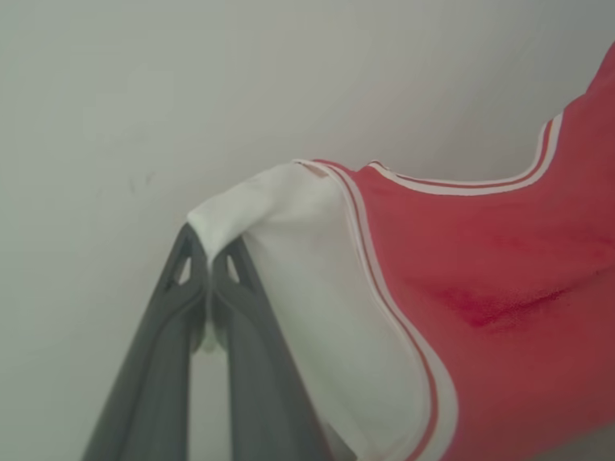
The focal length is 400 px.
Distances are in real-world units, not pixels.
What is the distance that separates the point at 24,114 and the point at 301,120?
7.45 inches

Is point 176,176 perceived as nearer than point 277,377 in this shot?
No

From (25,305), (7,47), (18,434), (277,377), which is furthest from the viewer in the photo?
(18,434)

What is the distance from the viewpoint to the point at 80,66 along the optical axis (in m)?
0.216

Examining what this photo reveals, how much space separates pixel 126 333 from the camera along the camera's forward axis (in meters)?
0.312

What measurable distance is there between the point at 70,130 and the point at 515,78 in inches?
13.72

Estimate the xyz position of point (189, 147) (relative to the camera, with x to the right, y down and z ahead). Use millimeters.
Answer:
(-82, -59, 266)

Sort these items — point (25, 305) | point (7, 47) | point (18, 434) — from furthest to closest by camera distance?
1. point (18, 434)
2. point (25, 305)
3. point (7, 47)

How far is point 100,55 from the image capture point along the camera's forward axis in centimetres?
21.8

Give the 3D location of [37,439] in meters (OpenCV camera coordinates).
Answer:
(-0.246, 0.197, 0.327)

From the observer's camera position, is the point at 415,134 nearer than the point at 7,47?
No

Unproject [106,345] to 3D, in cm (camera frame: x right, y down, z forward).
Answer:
(-16.7, 9.8, 30.9)

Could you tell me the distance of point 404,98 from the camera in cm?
31.6

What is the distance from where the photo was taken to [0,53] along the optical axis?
19.4 cm

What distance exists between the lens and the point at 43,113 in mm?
218

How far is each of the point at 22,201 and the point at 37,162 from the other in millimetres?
31

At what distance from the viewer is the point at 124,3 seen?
0.212 metres

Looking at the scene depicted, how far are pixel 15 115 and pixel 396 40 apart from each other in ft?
0.880

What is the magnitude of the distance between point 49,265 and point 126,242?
5.9 cm

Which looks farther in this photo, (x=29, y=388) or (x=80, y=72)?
(x=29, y=388)

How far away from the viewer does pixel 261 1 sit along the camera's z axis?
244 mm

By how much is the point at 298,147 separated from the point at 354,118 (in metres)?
0.048

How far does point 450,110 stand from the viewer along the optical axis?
1.109 feet
